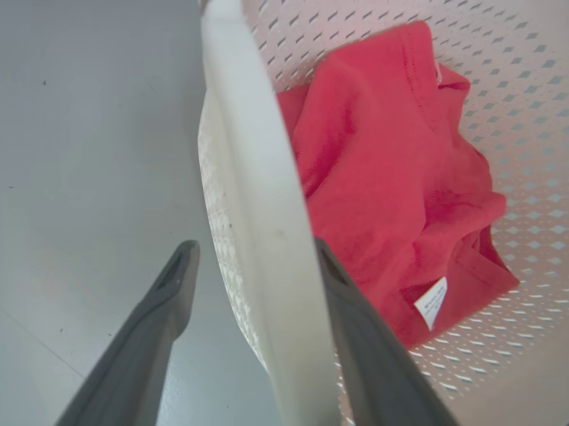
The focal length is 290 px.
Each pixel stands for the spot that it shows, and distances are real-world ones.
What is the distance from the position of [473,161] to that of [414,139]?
9.1cm

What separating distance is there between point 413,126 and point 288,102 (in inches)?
2.95

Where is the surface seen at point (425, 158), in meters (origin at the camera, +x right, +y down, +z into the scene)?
(0.084, -0.032, 0.180)

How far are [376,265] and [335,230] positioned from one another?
2.9 cm

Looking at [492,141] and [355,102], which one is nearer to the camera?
[355,102]

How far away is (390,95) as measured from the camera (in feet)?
0.558

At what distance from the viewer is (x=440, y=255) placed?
17.3 cm

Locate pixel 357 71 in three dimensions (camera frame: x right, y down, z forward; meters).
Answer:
(0.040, -0.079, 0.163)

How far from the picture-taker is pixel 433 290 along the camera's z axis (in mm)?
186

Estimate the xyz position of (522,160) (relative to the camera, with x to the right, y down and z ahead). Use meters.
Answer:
(0.184, -0.041, 0.236)

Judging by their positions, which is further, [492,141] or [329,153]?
[492,141]

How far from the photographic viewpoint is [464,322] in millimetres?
219

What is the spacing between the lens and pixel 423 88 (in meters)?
0.178

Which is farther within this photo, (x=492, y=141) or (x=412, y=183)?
(x=492, y=141)

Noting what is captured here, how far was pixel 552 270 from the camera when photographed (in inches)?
9.05

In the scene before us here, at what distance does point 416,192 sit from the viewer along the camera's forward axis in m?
0.170

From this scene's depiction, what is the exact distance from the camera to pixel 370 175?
16.3cm

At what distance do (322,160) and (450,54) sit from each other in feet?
0.429

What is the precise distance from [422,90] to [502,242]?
0.162 m

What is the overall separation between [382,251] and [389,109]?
0.081 meters

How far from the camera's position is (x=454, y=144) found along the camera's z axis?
0.215 meters
